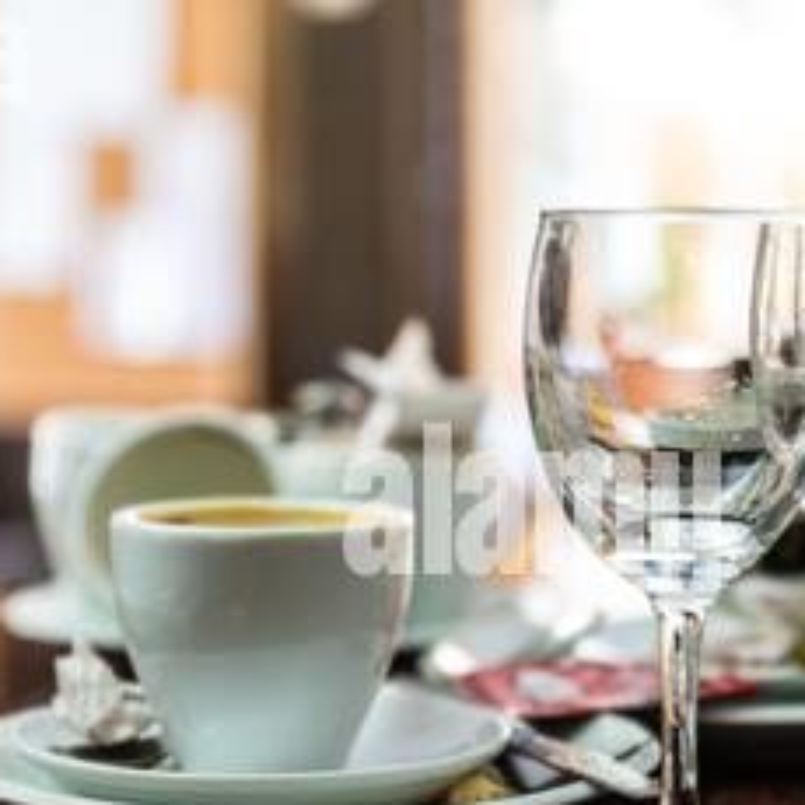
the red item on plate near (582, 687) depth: 38.7 inches
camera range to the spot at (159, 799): 33.6 inches
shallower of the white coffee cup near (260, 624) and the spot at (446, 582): the white coffee cup near (260, 624)
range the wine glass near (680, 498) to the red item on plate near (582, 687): 7.8 inches
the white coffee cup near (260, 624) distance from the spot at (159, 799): 2.0 inches
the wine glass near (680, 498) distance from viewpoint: 31.1 inches
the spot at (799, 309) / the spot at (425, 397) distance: 15.1 inches
